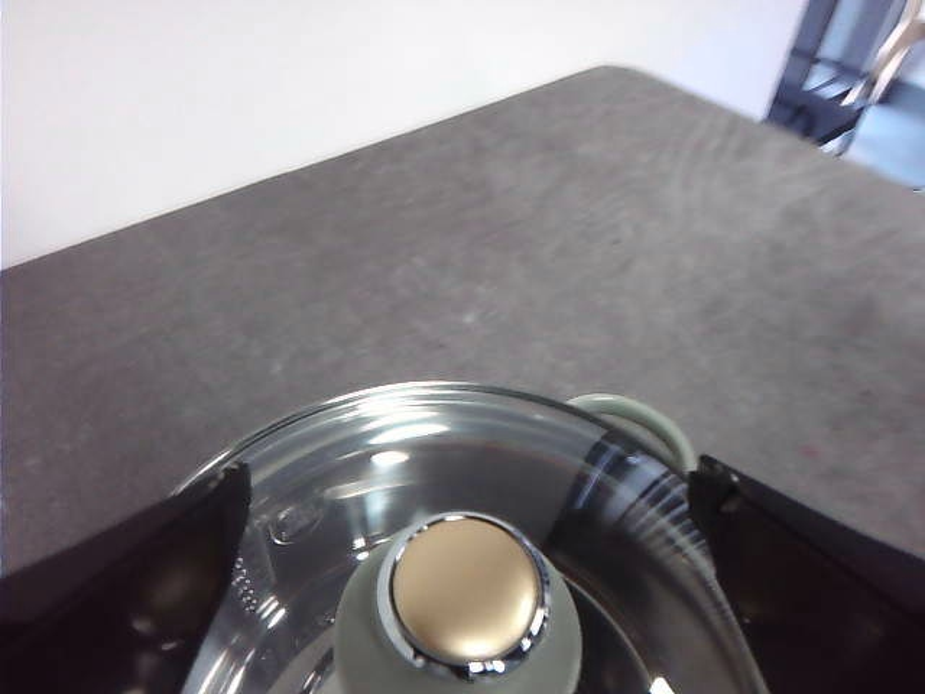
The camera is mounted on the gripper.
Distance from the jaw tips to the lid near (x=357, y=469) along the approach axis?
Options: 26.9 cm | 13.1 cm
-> 13.1 cm
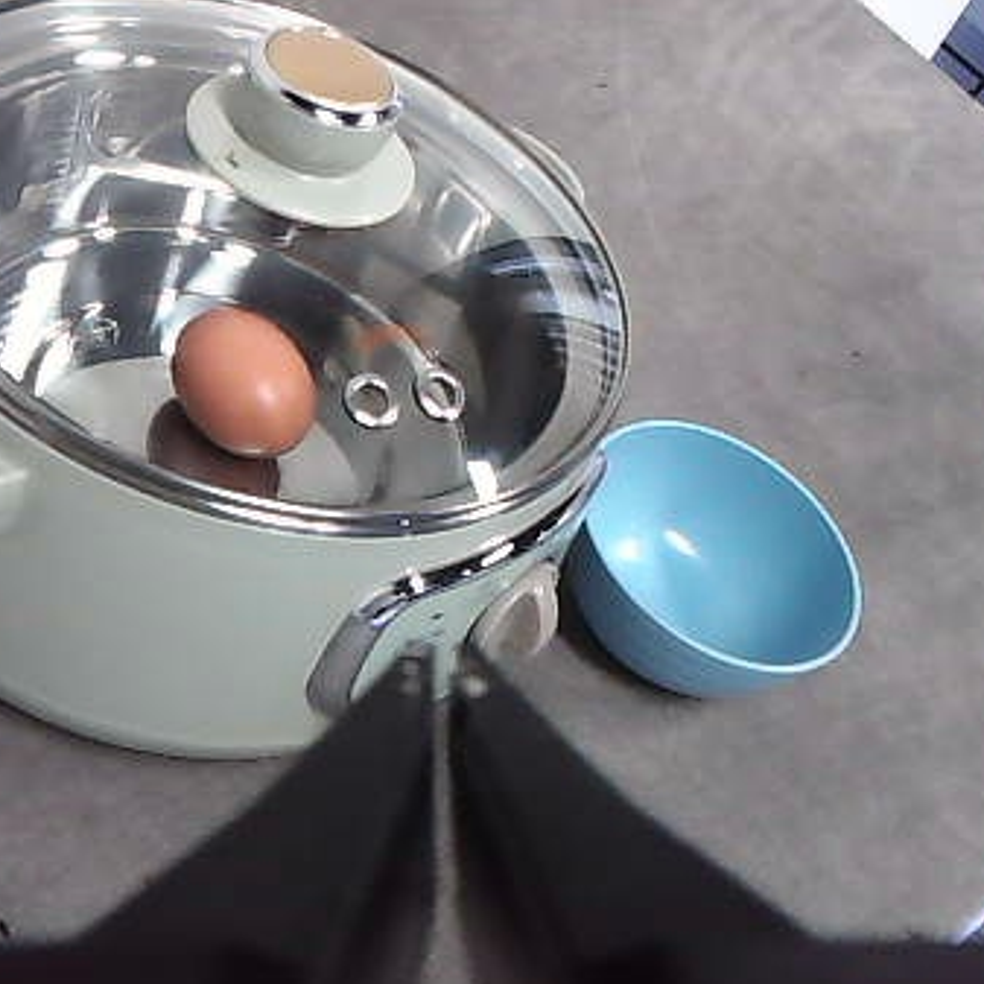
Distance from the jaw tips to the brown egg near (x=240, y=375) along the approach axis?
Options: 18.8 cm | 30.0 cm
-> 30.0 cm
